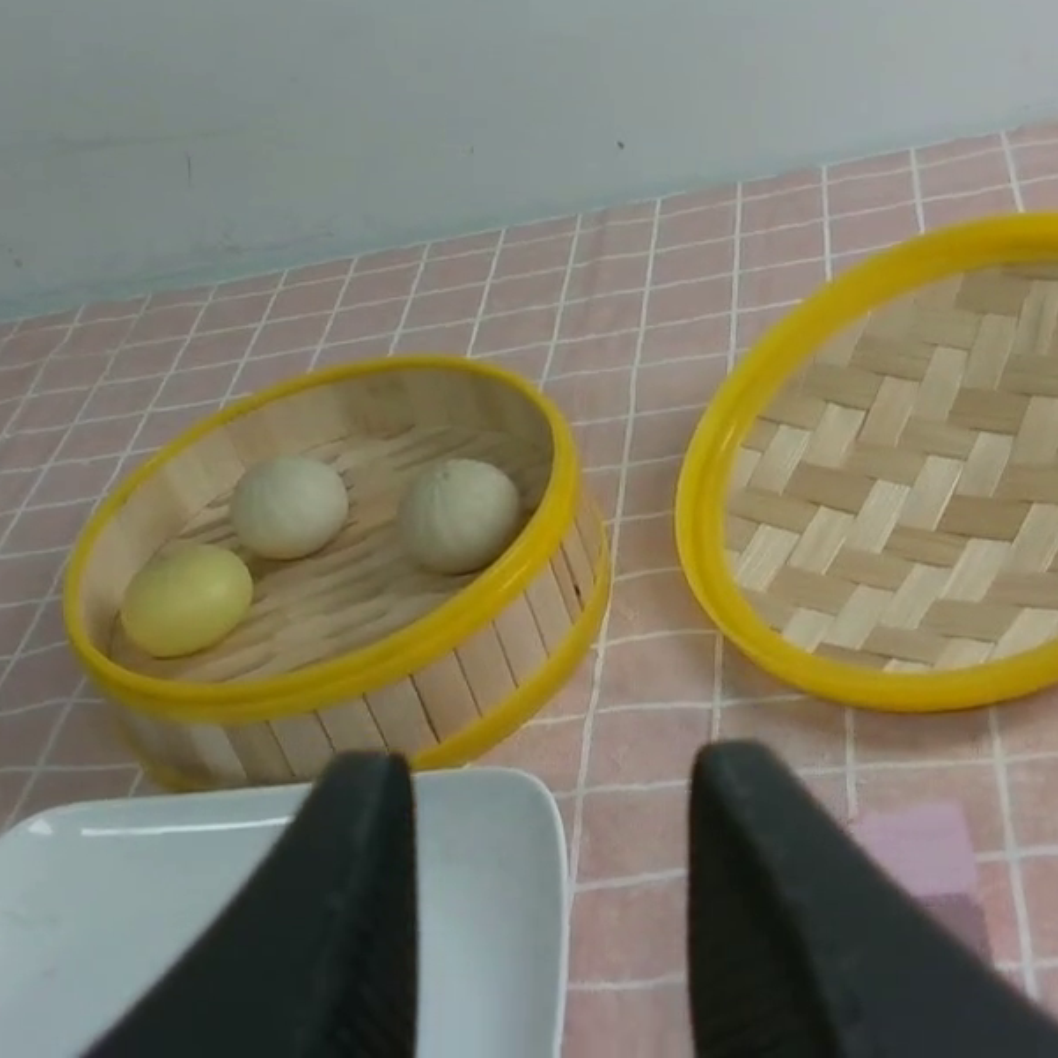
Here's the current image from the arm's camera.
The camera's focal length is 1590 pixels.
breadth of the yellow bun near x=183, y=606: 5.5 centimeters
the basket near x=402, y=659 ↔ the yellow bun near x=183, y=606 distance: 12.3 centimeters
